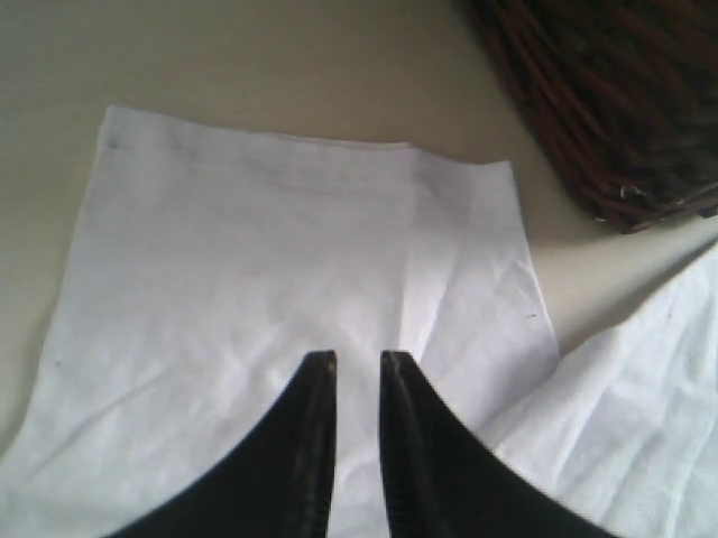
The estimated depth of the sleeve seen at [293, 248] from the camera is 21.6 cm.
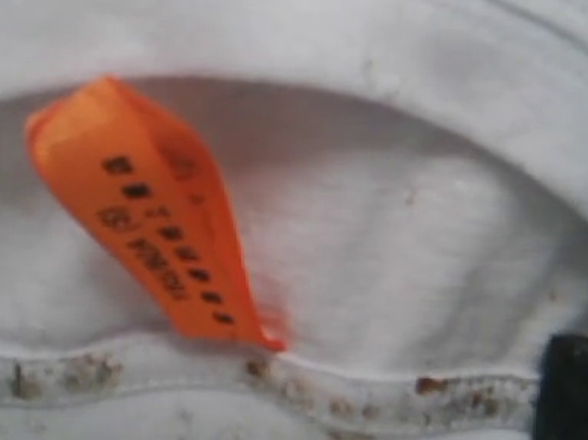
The estimated depth of pixel [450, 422] from the camera is 11.9 cm.
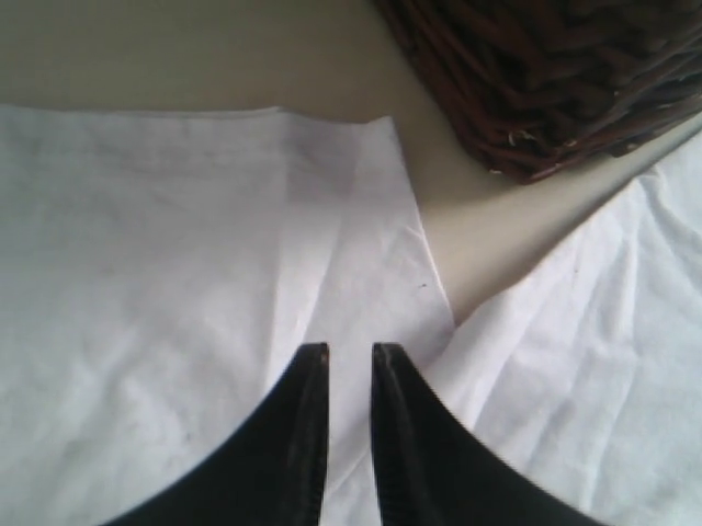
The estimated depth of the flat sleeve seen at [165, 218] from the camera is 19.3 cm.
